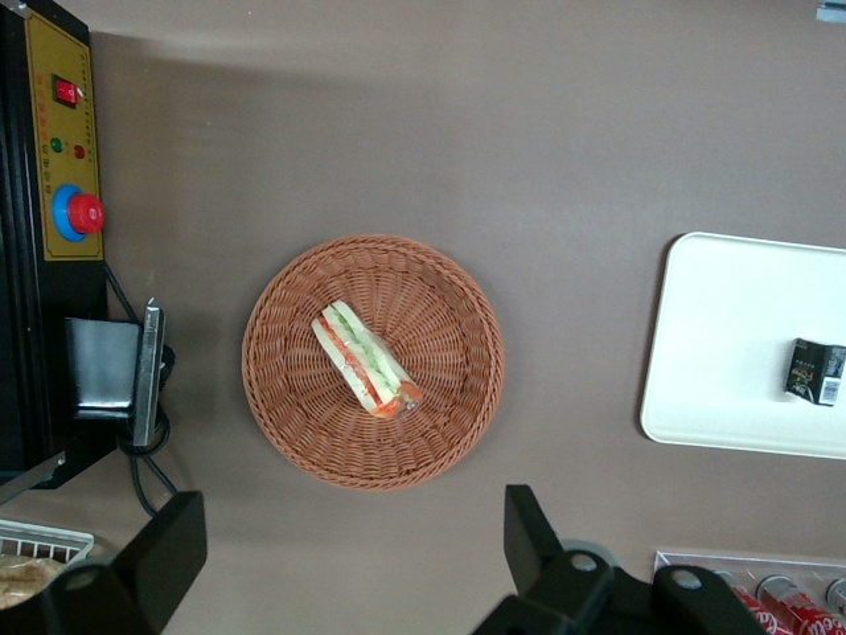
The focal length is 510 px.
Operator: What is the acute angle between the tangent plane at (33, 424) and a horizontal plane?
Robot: 72°.
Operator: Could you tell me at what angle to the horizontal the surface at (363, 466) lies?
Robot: 48°.
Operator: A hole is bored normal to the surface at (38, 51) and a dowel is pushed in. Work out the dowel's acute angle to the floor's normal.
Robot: 84°.
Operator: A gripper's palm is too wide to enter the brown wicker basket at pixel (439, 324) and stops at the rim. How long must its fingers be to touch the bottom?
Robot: 41 mm.
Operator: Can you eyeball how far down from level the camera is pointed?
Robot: 83°.
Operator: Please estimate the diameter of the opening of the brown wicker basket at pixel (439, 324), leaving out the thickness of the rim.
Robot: 274 mm.
